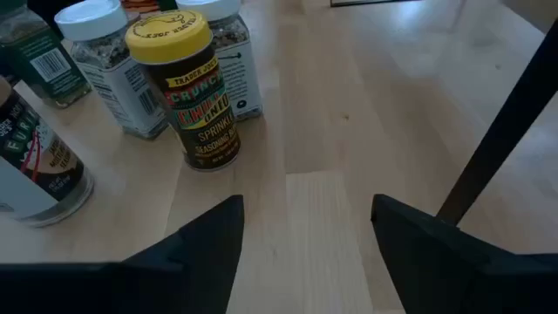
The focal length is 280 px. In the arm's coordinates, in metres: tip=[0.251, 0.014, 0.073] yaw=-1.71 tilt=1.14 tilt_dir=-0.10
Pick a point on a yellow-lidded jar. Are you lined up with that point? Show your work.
Yellow-lidded jar: at (188, 86)
Where the gripper would land if it went straight down: (310, 284)
Error right in the picture ≈ -0.067 m
Error up in the picture ≈ 0.088 m
Picture right, in the arm's axes = (cos(yaw), sin(yaw)) = (cos(-1.71), sin(-1.71)) = (-0.139, -0.990)
Picture up, in the arm's axes = (-sin(yaw), cos(yaw)) = (0.990, -0.139)
Move = error right × picture right + error up × picture up = -0.067 × (-0.139, -0.990) + 0.088 × (0.990, -0.139) = (0.096, 0.054) m
Target = tip + move = (0.251, 0.014) + (0.096, 0.054) = (0.347, 0.068) m
Length of the move = √(0.096² + 0.054²) = 0.110 m
Lined up (within 0.02 m)? 0.110 ≥ 0.02, so no
